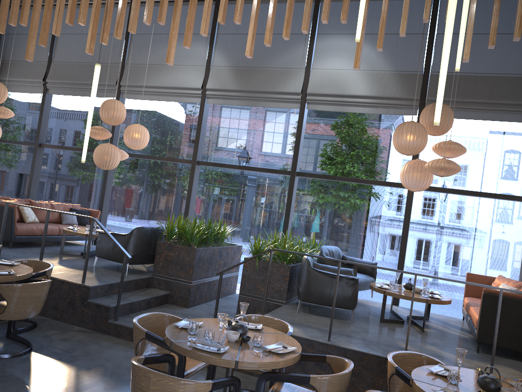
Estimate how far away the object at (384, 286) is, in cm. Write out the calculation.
Edge pixels: (375, 285), (391, 287)
True span ≈ 22.0 cm
Span in pixels = sqrt((391 - 375)^2 + (287 - 285)^2) = 16 px
Focal length ≈ 450 px
Depth = focal length * true span / span in pixels = 450 * 22.0 / 16 = 618.8 cm
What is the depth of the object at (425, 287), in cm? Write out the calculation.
Edge pixels: (426, 278), (425, 296)
True span ≈ 25.3 cm
Span in pixels = sqrt((426 - 425)^2 + (296 - 278)^2) = 18 px
Depth = focal length * true span / span in pixels = 450 * 25.3 / 18 = 632.5 cm
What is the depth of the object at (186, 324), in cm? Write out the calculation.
Edge pixels: (173, 323), (203, 322)
True span ≈ 24.5 cm
Span in pixels = sqrt((203 - 173)^2 + (323 - 322)^2) = 30 px
Depth = focal length * true span / span in pixels = 450 * 24.5 / 30 = 367.5 cm
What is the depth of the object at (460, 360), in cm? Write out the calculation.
Edge pixels: (458, 347), (460, 381)
True span ≈ 25.6 cm
Span in pixels = sqrt((460 - 458)^2 + (381 - 347)^2) = 34 px
Depth = focal length * true span / span in pixels = 450 * 25.6 / 34 = 338.8 cm
